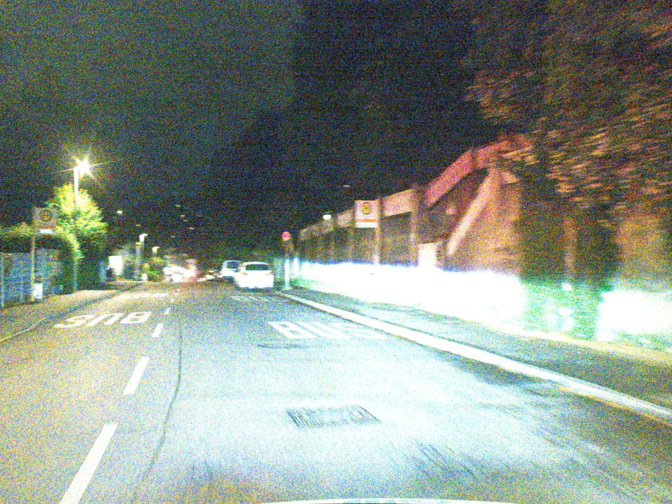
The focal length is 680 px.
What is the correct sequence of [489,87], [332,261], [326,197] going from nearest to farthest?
[489,87] → [332,261] → [326,197]

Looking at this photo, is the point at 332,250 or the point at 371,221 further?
the point at 332,250

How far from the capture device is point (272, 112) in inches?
2617

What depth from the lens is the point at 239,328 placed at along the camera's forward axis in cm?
1543

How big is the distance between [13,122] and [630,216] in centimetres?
4170

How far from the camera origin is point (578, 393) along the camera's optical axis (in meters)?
7.71

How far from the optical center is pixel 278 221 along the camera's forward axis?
54082 millimetres

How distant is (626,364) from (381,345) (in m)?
4.76

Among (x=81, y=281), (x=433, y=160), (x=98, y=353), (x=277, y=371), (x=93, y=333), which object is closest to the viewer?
(x=277, y=371)

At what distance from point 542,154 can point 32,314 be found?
1509 cm

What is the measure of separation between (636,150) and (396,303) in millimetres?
11514

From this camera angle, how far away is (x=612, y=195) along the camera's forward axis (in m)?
10.9

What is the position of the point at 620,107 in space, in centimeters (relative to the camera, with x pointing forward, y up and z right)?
(1039, 214, 443)

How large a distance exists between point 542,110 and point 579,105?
8.07ft

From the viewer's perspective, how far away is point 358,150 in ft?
86.2

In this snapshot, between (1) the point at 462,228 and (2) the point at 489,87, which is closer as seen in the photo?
(2) the point at 489,87

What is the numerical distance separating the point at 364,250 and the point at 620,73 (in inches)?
654

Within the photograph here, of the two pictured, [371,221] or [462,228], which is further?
[371,221]

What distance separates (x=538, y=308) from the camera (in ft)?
43.8

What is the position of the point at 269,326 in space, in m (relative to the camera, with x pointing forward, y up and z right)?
(16.09, -1.67, -1.58)

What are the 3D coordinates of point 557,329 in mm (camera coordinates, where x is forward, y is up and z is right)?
(12732, -1398, 4209)

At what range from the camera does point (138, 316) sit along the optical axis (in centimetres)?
1929

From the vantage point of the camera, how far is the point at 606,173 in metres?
10.9
